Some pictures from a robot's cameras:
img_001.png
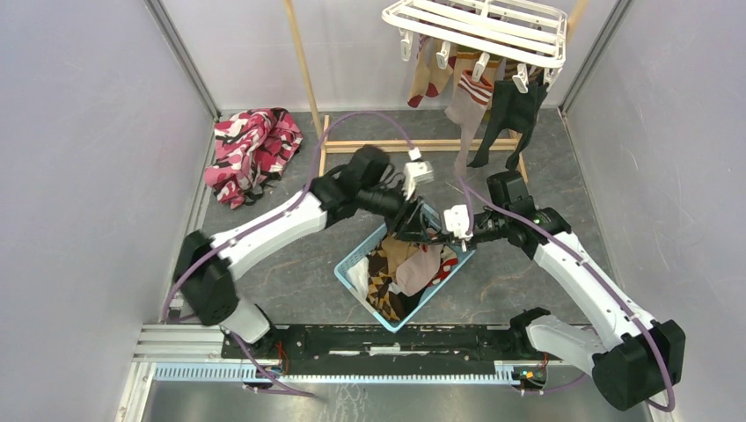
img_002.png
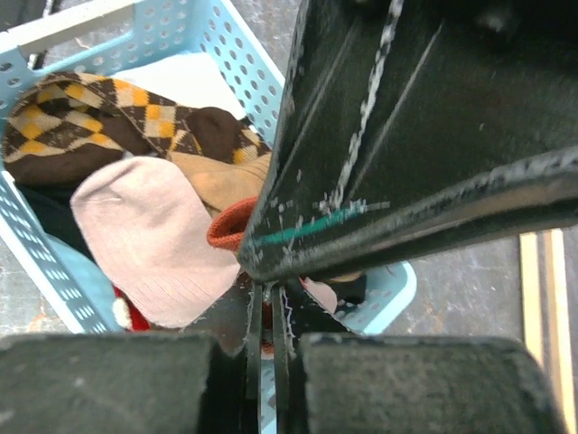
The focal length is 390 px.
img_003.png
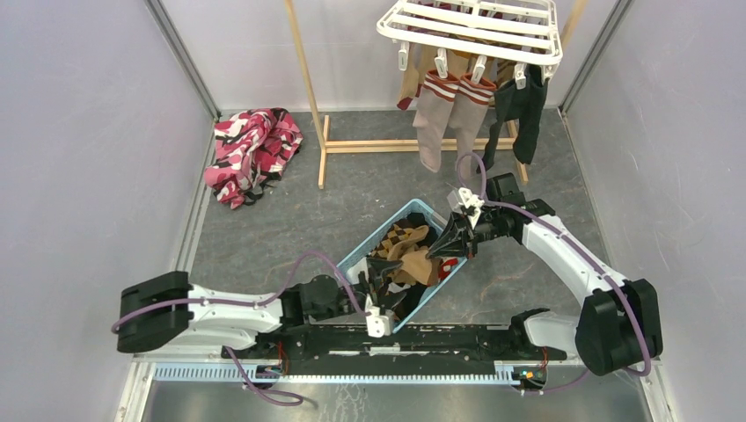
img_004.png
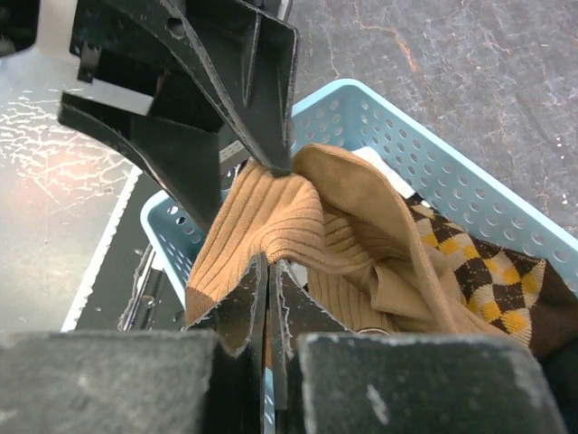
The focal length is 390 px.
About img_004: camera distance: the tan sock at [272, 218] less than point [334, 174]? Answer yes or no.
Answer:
Yes
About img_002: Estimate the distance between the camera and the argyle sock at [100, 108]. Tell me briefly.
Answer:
It's 11.2 inches away.
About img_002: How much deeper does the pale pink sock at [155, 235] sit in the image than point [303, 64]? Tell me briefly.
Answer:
About 6.2 inches.
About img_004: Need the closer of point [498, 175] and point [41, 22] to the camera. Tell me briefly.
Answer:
The nearer one is point [41, 22].
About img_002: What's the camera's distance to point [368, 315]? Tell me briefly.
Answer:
Close to 11.6 inches.
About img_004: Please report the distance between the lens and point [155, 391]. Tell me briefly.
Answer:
1.2 inches.
